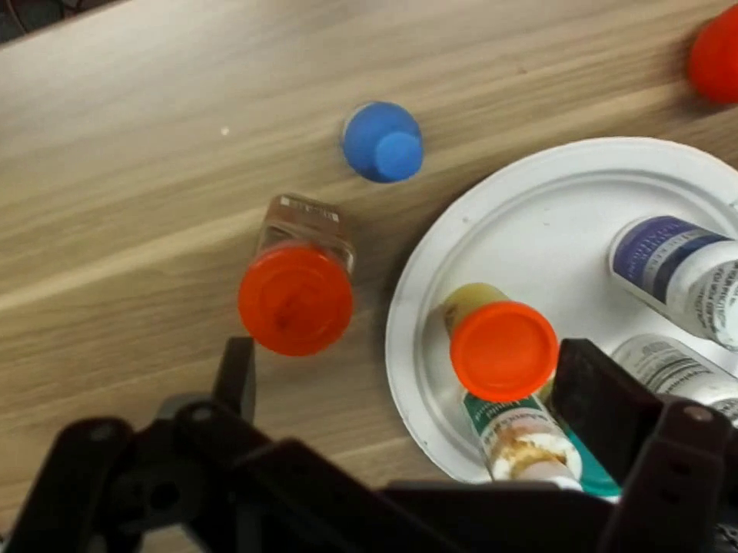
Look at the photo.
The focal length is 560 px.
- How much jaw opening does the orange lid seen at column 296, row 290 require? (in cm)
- Maybe 4.3 cm.
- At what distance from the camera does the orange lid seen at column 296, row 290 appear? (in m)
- Roughly 0.210 m from the viewpoint.
